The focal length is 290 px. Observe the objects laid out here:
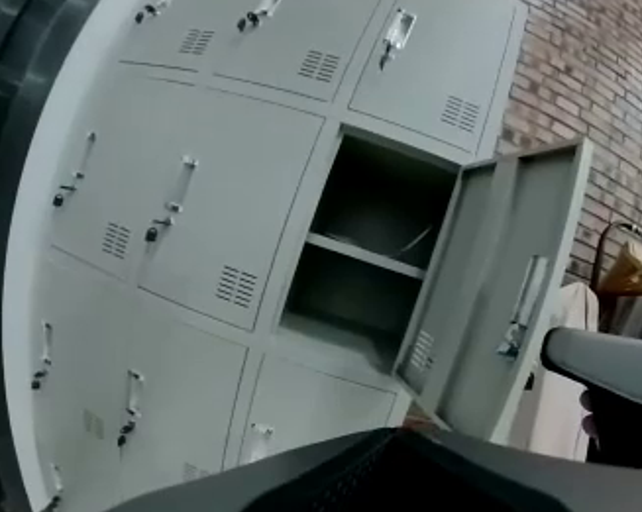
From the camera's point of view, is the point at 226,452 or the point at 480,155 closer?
the point at 480,155

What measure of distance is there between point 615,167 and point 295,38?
1270 millimetres

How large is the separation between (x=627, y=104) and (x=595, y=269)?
926mm

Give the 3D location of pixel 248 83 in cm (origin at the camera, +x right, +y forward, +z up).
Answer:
(-15.5, 56.1, 33.9)

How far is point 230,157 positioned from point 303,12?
1.152ft

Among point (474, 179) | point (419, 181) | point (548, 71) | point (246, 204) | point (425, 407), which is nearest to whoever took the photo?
point (425, 407)

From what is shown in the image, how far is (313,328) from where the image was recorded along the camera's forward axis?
0.70 metres

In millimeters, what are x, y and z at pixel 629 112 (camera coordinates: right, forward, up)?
(1312, 803, 699)

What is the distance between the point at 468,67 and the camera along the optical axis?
50.3 cm

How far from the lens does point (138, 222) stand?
0.58 meters

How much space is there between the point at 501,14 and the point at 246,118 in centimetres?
61.2

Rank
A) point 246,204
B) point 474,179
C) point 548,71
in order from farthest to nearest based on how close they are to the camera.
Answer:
point 548,71
point 246,204
point 474,179

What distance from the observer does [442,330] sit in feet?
1.41

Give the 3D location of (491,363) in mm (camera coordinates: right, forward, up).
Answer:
(201, 301, -132)

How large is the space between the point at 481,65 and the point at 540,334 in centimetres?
55.7

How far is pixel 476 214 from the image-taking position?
1.430 ft

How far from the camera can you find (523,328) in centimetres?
27.1

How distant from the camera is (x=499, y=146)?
89.1 cm

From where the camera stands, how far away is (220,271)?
0.56m

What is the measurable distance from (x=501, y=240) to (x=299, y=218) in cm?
34.0

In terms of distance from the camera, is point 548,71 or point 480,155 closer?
point 480,155

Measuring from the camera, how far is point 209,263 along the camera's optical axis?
559mm

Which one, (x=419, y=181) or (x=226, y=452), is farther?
(x=419, y=181)
